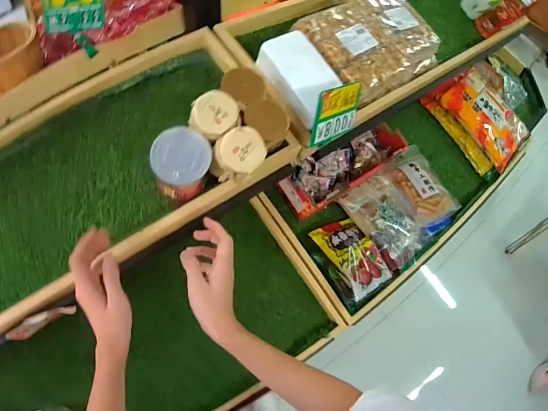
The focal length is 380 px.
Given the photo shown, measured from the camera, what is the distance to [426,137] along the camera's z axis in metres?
1.260

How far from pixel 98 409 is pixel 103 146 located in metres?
0.456

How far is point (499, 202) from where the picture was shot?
1.932 meters

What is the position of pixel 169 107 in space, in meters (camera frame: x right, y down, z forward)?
(-0.195, -0.189, 0.690)

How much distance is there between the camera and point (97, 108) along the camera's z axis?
2.152ft

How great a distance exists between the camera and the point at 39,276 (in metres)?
0.548

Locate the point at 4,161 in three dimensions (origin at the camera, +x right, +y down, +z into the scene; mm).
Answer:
(-504, -86, 583)

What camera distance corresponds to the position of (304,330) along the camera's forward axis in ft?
3.107

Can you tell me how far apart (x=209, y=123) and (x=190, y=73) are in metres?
0.233

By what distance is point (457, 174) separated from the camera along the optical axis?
4.064 ft

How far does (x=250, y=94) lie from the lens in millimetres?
572

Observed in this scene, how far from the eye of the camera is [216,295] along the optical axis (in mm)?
489

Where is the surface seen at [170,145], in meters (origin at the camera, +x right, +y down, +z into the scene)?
(-0.147, -0.087, 0.527)

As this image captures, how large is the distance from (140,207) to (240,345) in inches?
11.52

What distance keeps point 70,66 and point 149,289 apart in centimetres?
51.8

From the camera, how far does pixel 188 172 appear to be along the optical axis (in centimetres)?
53.6
